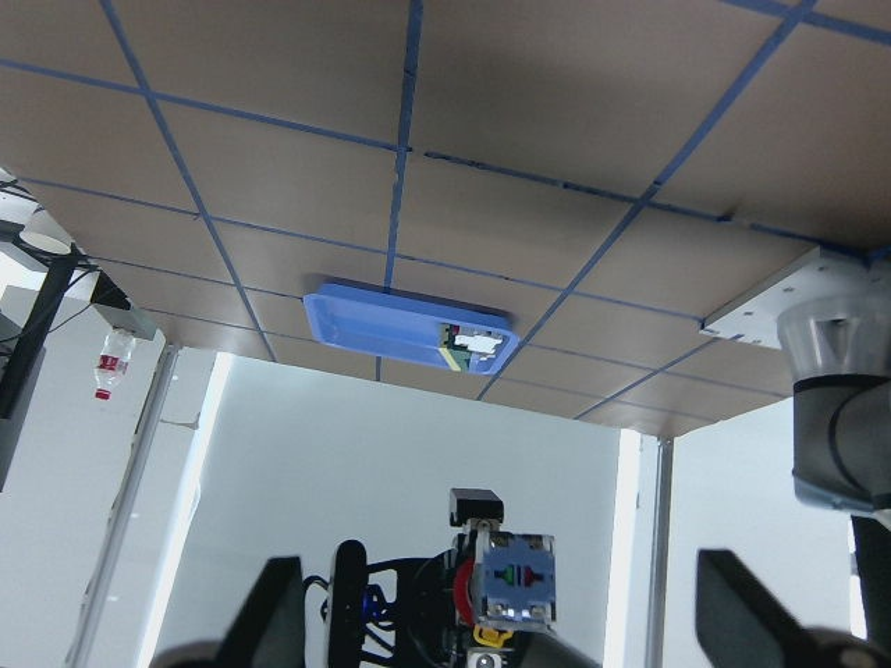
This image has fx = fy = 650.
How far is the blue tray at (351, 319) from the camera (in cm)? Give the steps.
Physical size ≈ 33.0 cm
Opposite edges: (307, 310), (512, 349)
Size in pixels = √((512 − 307)² + (349 − 310)²) = 209 px
Distance from the camera = focal length × physical size ÷ size in pixels = 650 × 33.0 ÷ 209 = 102.6 cm
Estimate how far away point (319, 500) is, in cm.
235.6
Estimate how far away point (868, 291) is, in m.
0.702
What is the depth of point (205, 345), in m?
1.442
